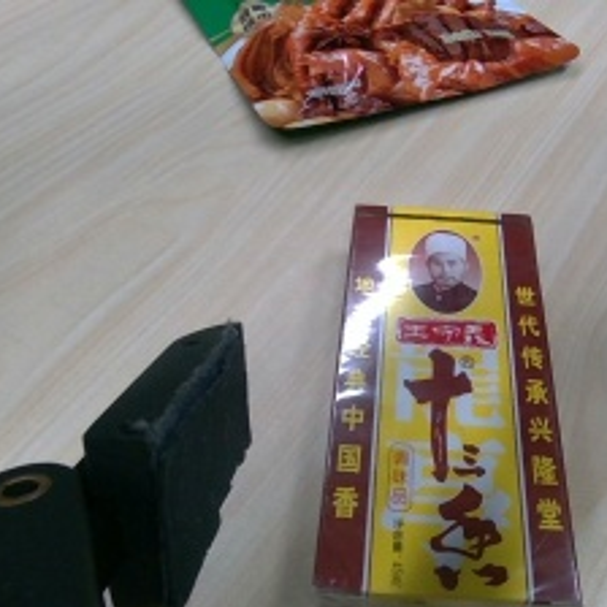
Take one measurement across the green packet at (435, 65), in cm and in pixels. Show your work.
Real span ≈ 15.9 cm
Edge pixels: (226, 65), (559, 65)
Span in pixels = 559 − 226 = 333 px
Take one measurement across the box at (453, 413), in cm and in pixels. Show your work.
Real span ≈ 5.6 cm
Edge pixels: (335, 407), (557, 420)
Span in pixels = √((557 − 335)² + (420 − 407)²) = 222 px
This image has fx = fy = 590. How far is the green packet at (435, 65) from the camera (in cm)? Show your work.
Depth = focal length × real span ÷ span in pixels = 590 × 15.9 ÷ 333 = 28.2 cm
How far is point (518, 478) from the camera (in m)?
0.138
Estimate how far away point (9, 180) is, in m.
0.227
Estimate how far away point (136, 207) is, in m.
0.221
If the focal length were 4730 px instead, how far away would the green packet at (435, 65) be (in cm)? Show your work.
Depth = focal length × real span ÷ span in pixels = 4730 × 15.9 ÷ 333 = 225.8 cm
